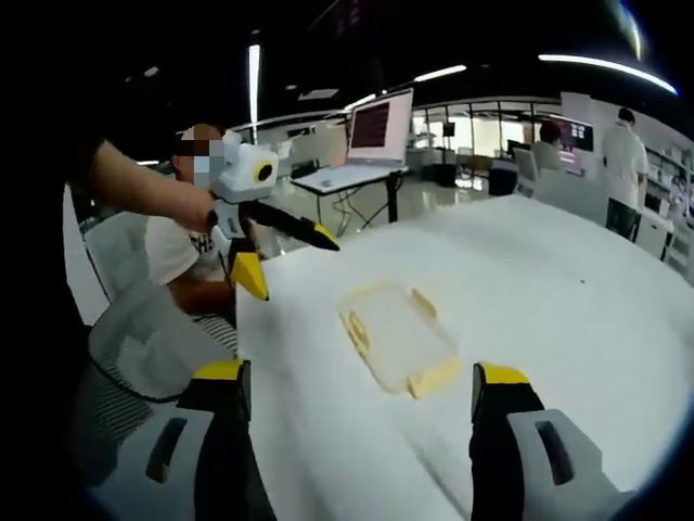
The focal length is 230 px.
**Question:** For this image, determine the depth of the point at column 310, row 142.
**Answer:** Its depth is about 471.1 centimeters.

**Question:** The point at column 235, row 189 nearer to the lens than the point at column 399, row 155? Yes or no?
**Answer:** yes

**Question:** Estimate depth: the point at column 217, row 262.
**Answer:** That's 63.4 centimeters.

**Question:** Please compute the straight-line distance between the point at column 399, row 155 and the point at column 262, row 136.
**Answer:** Just about 552.5 centimeters.

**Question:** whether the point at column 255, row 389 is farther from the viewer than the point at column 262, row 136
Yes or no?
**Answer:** no

